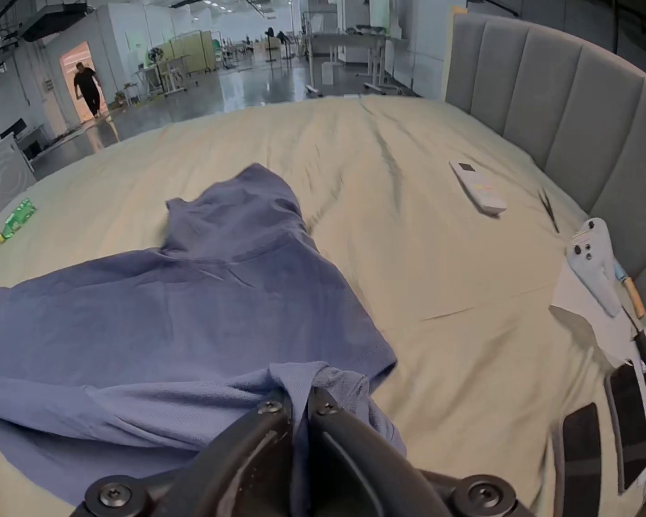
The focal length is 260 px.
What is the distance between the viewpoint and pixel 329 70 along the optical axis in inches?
110.34

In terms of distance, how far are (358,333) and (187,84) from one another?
6.033m

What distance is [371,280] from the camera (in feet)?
0.816

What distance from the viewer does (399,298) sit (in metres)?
0.234

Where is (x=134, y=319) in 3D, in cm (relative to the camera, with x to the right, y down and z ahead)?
(-19.5, 6.0, 21.4)

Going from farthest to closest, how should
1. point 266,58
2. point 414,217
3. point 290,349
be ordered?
point 266,58
point 414,217
point 290,349

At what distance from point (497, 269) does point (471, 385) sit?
0.146m

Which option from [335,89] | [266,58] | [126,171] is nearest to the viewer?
[126,171]

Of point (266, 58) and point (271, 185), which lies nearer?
point (271, 185)

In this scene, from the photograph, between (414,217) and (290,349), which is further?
(414,217)

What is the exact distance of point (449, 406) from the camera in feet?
0.548

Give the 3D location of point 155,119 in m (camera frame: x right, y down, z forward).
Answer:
(-2.253, -1.990, 2.744)

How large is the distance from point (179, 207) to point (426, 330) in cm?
32.5

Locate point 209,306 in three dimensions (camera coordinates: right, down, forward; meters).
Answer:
(-0.106, 0.044, 0.223)

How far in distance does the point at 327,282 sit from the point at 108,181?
0.571 m

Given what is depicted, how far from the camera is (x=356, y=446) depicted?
61mm

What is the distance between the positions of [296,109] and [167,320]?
2.109 feet

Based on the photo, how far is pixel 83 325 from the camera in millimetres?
203

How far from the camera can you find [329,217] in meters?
0.311

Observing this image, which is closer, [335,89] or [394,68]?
[335,89]

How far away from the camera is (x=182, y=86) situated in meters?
3.865

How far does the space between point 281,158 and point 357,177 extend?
14.0 centimetres

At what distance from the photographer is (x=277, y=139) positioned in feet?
1.586
